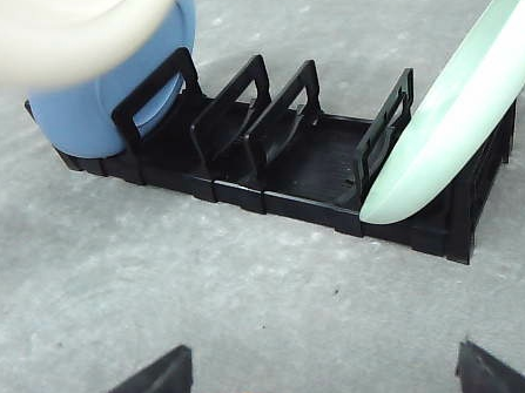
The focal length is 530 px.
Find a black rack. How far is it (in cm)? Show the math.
Location: (264, 156)
Endpoints: (270, 212), (306, 61)
Apparent size = √((306 − 270)² + (212 − 61)²) = 155 px
Physical size ≈ 12.5 cm
Distance = focal length × physical size / apparent size = 530 × 12.5 / 155 = 42.7 cm
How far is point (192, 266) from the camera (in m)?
0.410
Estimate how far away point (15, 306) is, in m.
0.418
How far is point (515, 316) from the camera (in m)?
0.332
